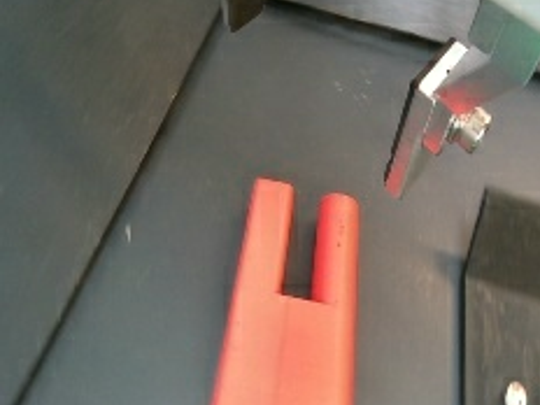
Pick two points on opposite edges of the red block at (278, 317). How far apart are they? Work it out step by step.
Physical size ≈ 6.0 cm
Edge pixels: (231, 309), (352, 331)
Size in pixels = sqrt((352 - 231)^2 + (331 - 309)^2) = 123 px
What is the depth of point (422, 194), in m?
0.241
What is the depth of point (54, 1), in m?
0.207
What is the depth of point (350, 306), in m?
0.185
